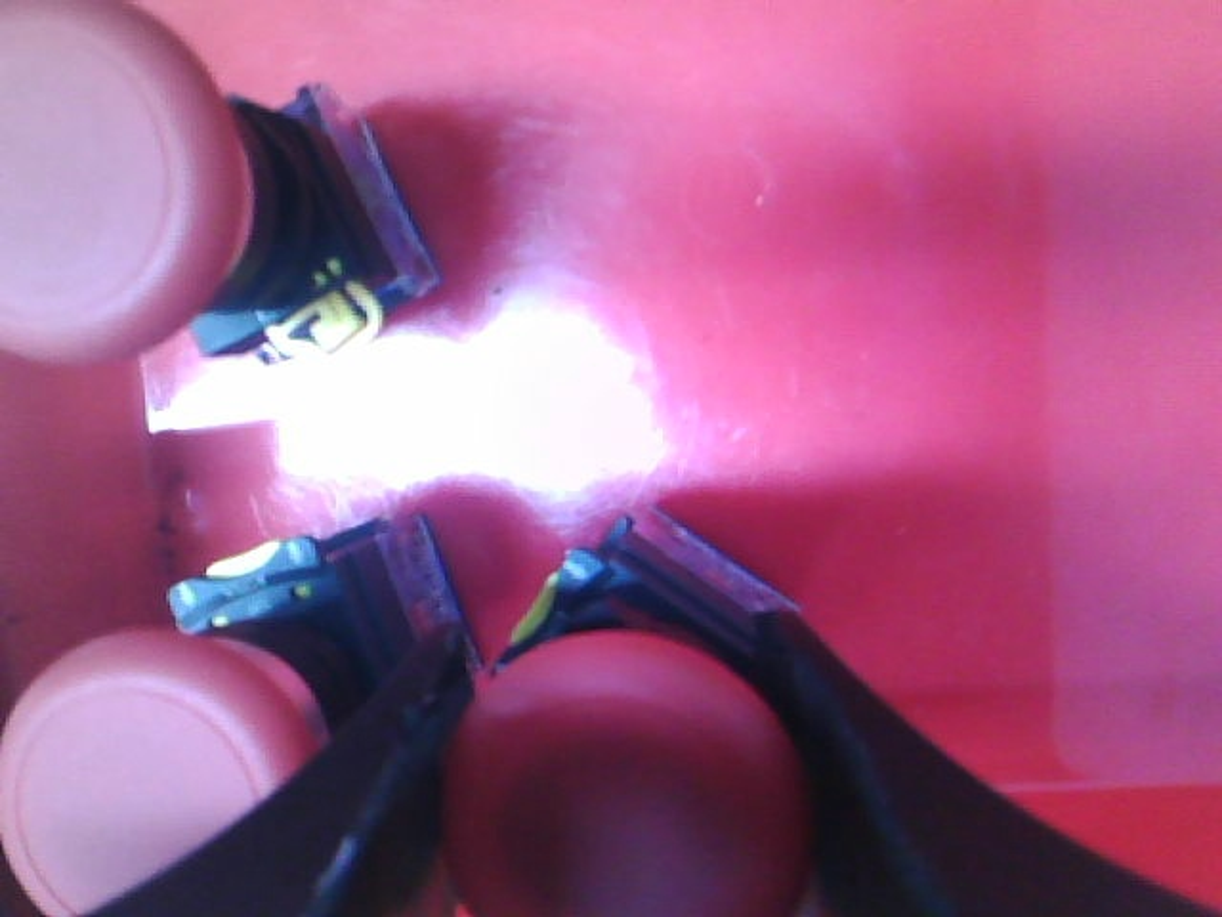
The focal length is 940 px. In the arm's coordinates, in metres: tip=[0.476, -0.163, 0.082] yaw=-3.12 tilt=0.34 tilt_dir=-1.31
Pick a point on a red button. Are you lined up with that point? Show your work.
Red button: pixel (627, 776)
Where the gripper would land: (628, 694)
Gap right in the picture ≈ 0.002 m
Gap up in the picture ≈ 0.001 m
Picture right, in the arm's axes = (cos(yaw), sin(yaw)) = (cos(-3.12), sin(-3.12)) = (-1.000, -0.022)
Picture up, in the arm's axes = (-sin(yaw), cos(yaw)) = (0.022, -1.000)
Move = gap right * picture right + gap up * picture up = 0.002 * (-1.000, -0.022) + 0.001 * (0.022, -1.000) = (-0.002, -0.001) m
Goal = tip + move = (0.476, -0.163) + (-0.002, -0.001) = (0.474, -0.164) m
Distance to move = sqrt((-0.002)^2 + (-0.001)^2) = 0.002 m
Lined up (within 0.02 m)? 0.002 < 0.02, so yes
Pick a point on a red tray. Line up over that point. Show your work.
Red tray: pixel (915, 287)
Where the gripper would land: (628, 694)
Gap right in the picture ≈ 0.047 m
Gap up in the picture ≈ 0.055 m
Picture right, in the arm's axes = (cos(yaw), sin(yaw)) = (cos(-3.12), sin(-3.12)) = (-1.000, -0.022)
Picture up, in the arm's axes = (-sin(yaw), cos(yaw)) = (0.022, -1.000)
Move = gap right * picture right + gap up * picture up = 0.047 * (-1.000, -0.022) + 0.055 * (0.022, -1.000) = (-0.046, -0.056) m
Goal = tip + move = (0.476, -0.163) + (-0.046, -0.056) = (0.430, -0.219) m
Distance to move = sqrt((-0.046)^2 + (-0.056)^2) = 0.072 m
Lined up before moving (within 0.02 m)? 0.072 >= 0.02, so no
